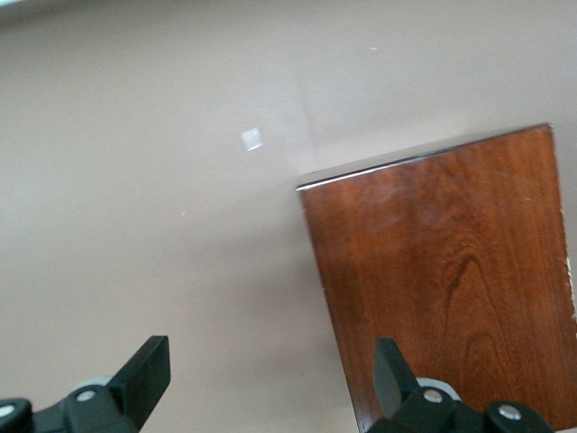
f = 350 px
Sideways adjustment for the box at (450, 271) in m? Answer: 0.175m right
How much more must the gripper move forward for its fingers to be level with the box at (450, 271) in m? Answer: Roughly 0.198m
